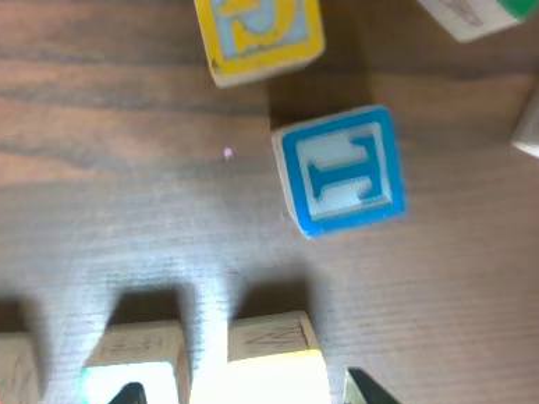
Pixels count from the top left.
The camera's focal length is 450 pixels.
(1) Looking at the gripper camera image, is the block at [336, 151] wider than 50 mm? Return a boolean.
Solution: False
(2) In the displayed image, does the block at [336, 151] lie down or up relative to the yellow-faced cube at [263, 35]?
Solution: Down.
